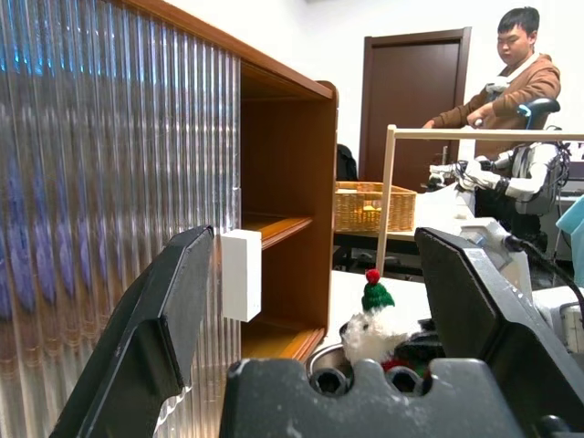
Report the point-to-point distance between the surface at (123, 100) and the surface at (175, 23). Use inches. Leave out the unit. 2.8
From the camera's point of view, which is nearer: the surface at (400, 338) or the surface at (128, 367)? surface at (128, 367)
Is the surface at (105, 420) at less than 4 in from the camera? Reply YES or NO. YES.
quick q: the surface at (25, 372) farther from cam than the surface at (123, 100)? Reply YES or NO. NO.
